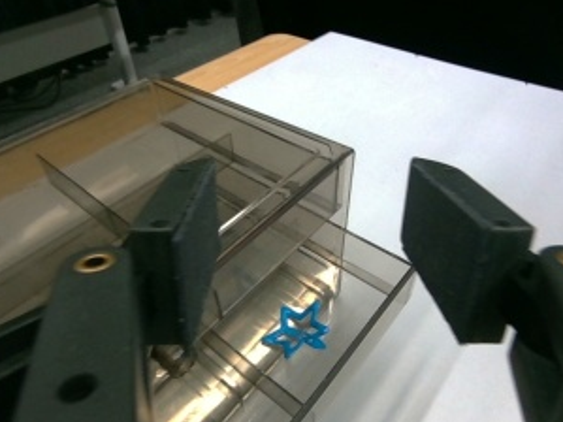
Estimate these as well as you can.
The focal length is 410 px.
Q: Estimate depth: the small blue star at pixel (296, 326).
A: 18.0 centimetres
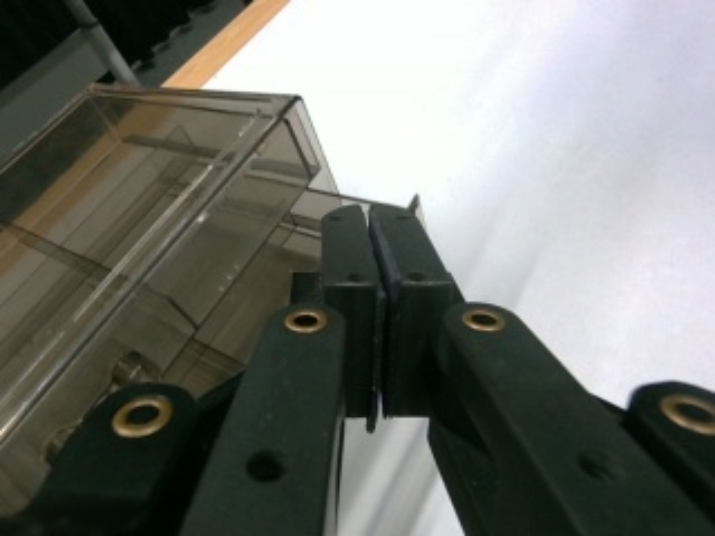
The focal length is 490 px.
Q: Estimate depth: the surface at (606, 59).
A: 30.0 centimetres
